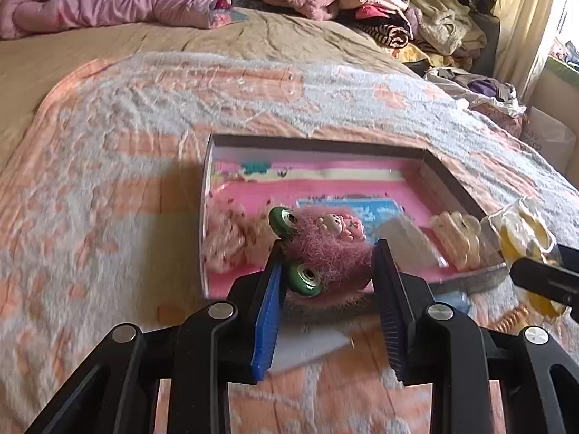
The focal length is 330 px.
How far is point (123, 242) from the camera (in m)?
0.244
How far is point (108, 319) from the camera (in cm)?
18.1
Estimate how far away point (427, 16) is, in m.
1.621
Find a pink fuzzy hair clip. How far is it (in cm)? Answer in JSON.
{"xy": [327, 251], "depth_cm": 10.4}
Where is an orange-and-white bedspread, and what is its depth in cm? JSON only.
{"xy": [81, 242], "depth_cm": 22.7}
